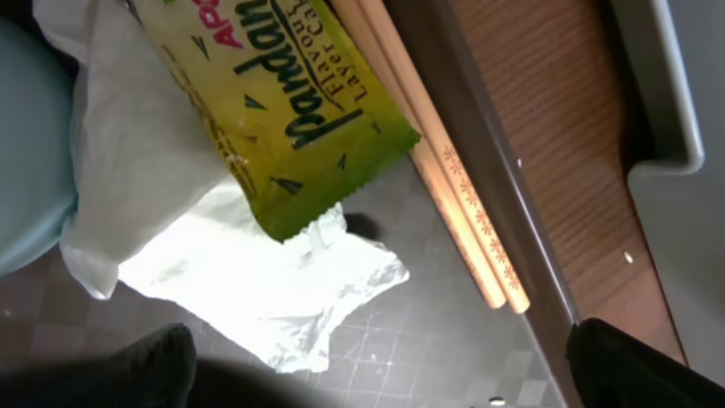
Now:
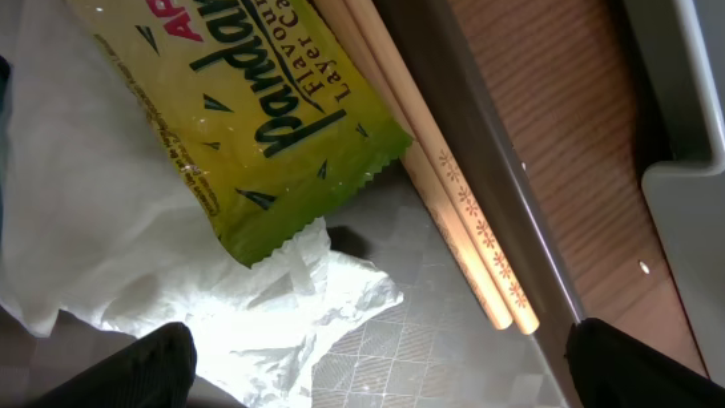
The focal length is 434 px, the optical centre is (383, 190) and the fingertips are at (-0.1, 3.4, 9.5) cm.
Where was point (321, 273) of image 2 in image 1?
[338, 251]
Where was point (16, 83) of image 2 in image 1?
[91, 83]
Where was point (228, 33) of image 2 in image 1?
[264, 41]
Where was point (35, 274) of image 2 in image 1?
[100, 246]
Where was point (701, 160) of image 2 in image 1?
[679, 159]
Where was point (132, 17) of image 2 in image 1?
[188, 29]
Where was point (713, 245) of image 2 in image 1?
[690, 237]
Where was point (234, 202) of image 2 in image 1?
[268, 188]
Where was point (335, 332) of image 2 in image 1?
[349, 305]
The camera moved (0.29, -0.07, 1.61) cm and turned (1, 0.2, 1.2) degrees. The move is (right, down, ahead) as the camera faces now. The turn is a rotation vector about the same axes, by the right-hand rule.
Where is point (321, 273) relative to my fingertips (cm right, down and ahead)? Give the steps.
Match in image 1: (338, 251)
Lens distortion: small
Without the rotation = (338, 251) rotated by (-1, -0.2, -1.2) degrees = (338, 260)
Parallax in x = 338 - 321 = 17 px
Pixels from centre = 338 - 383 = -45 px
Depth = (focal length * move right - pixels from centre * move ahead) / parallax = (434 * 0.29 - (-45) * 1.61) / 17 = (125.86 - (-72.45)) / 17 = 198.31 / 17 = 11.7 cm
Right of the camera = (x - centre x) * depth / focal length = (321 - 383) * 11.7 / 434 = -1.7 cm
Down from the camera = (y - centre y) * depth / focal length = (273 - 190) * 11.7 / 434 = 2.2 cm
Offset = (right, down, depth) - fingertips = (-1.7, 2.2, 11.7) - (-0.1, 3.4, 9.5) = (-1.6, -1.2, 2.2) cm
Between the fingers? no
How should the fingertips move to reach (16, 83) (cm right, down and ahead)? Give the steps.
Match in image 1: (91, 83)
Lens distortion: small
Without the rotation = (91, 83) rotated by (-1, -0.2, -1.2) degrees = (88, 97)
Parallax in x = 88 - 16 = 72 px
Pixels from centre = 88 - 383 = -295 px
Depth = (focal length * move right - pixels from centre * move ahead) / parallax = (434 * 0.29 - (-295) * 1.61) / 72 = (125.86 - (-474.95)) / 72 = 600.81 / 72 = 8.3 cm
Right of the camera = (x - centre x) * depth / focal length = (16 - 383) * 8.3 / 434 = -7.0 cm
Down from the camera = (y - centre y) * depth / focal length = (83 - 190) * 8.3 / 434 = -2.0 cm
Offset = (right, down, depth) - fingertips = (-7.0, -2.0, 8.3) - (-0.1, 3.4, 9.5) = (-6.9, -5.4, -1.2) cm
Between the fingers? no
